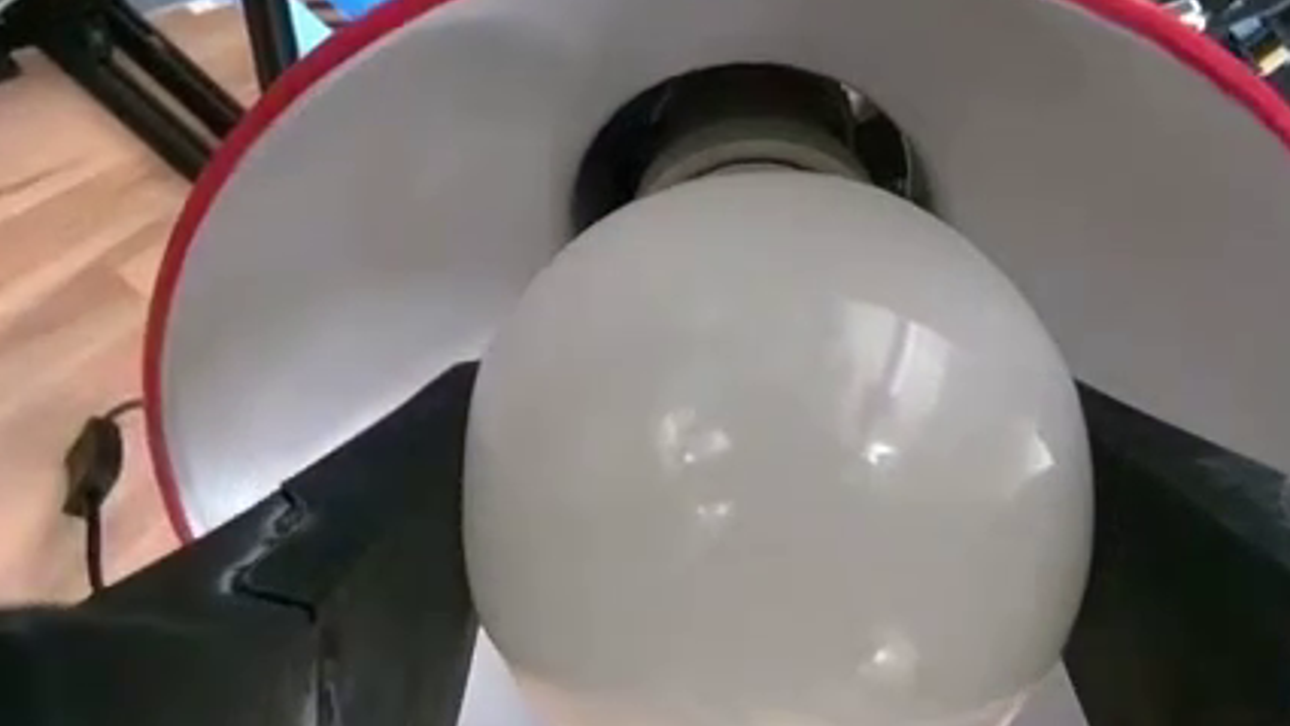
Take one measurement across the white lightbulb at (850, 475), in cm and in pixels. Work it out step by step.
Physical size: about 5.2 cm
Edges: (465, 475), (1091, 475)
Size in pixels = 1091 - 465 = 626 px
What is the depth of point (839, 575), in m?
0.074
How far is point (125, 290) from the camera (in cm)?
57.0
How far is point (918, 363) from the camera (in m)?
0.077
